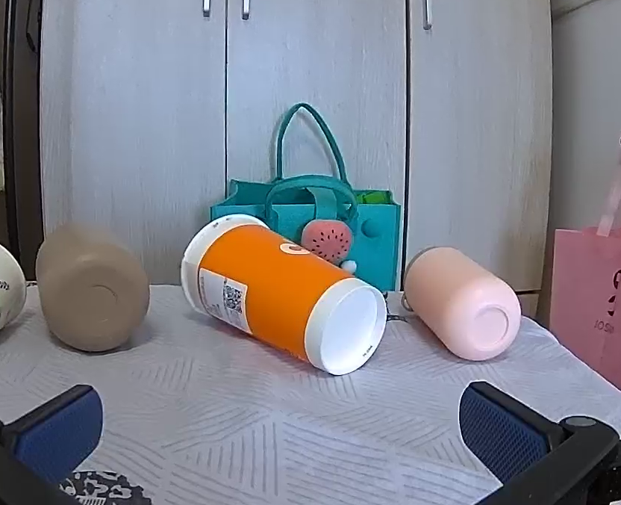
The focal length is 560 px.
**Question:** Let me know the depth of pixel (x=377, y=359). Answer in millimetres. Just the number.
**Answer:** 366

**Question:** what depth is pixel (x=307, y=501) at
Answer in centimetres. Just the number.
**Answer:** 21

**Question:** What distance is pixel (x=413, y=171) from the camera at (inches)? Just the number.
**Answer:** 43

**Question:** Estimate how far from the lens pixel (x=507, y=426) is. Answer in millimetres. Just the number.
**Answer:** 108

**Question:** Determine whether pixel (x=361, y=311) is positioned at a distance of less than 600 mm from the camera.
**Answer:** Yep

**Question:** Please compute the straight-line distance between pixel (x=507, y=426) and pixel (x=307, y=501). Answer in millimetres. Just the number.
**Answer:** 129

